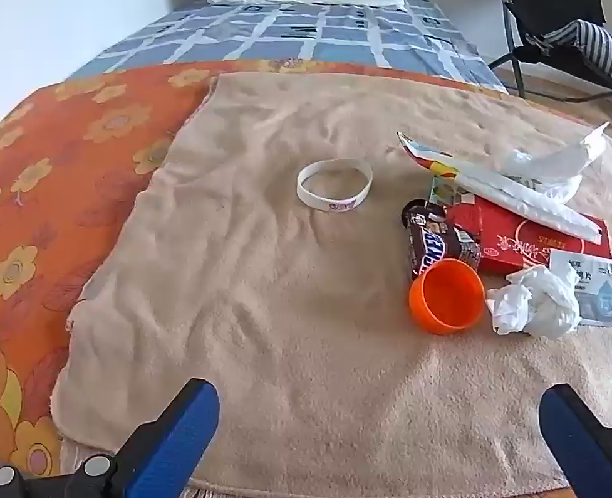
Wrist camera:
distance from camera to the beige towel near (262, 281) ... 26.8 cm
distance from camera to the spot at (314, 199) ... 31.1 cm
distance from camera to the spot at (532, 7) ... 108.2 cm
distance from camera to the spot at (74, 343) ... 23.4 cm
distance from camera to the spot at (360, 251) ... 28.7 cm
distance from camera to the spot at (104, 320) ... 24.4 cm
